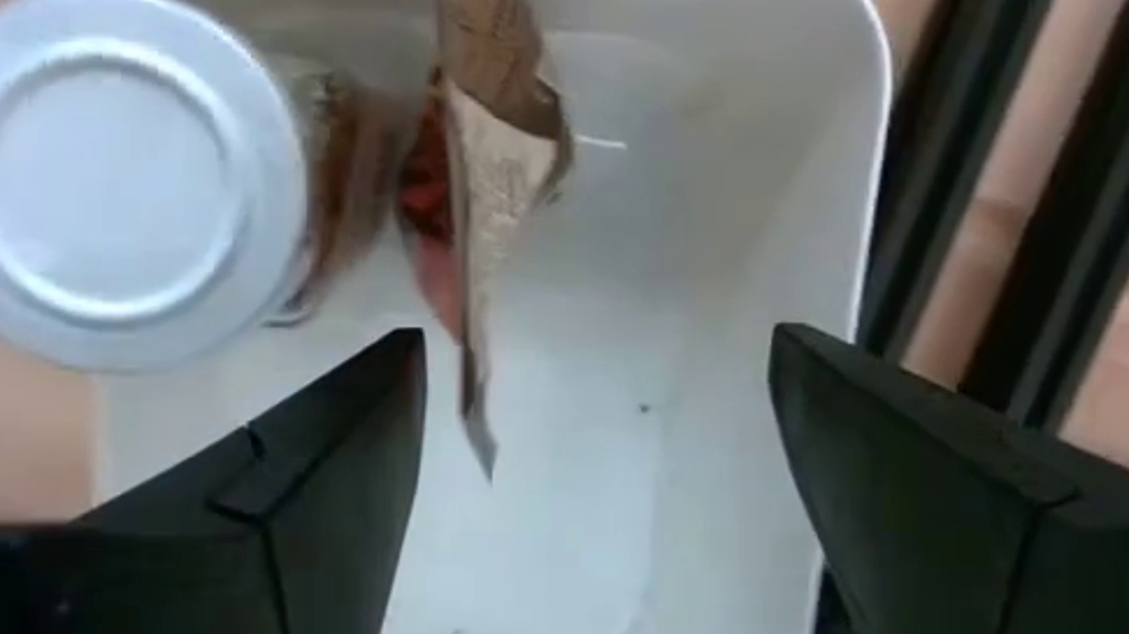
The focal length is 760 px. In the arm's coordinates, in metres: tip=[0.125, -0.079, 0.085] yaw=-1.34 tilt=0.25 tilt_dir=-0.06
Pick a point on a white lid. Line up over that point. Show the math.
White lid: at (98, 175)
Going straight down, the gripper lands at: (560, 265)
Gap right in the picture ~ -0.062 m
Gap up in the picture ~ 0.029 m
Picture right, in the arm's axes = (cos(yaw), sin(yaw)) = (cos(-1.34), sin(-1.34)) = (0.229, -0.973)
Picture up, in the arm's axes = (-sin(yaw), cos(yaw)) = (0.973, 0.229)
Move = gap right * picture right + gap up * picture up = -0.062 * (0.229, -0.973) + 0.029 * (0.973, 0.229) = (0.014, 0.067) m
Goal = tip + move = (0.125, -0.079) + (0.014, 0.067) = (0.139, -0.012) m
Length of the move = sqrt(0.014**2 + 0.067**2) = 0.068 m
Lined up before moving (within 0.02 m)? 0.068 >= 0.02, so no
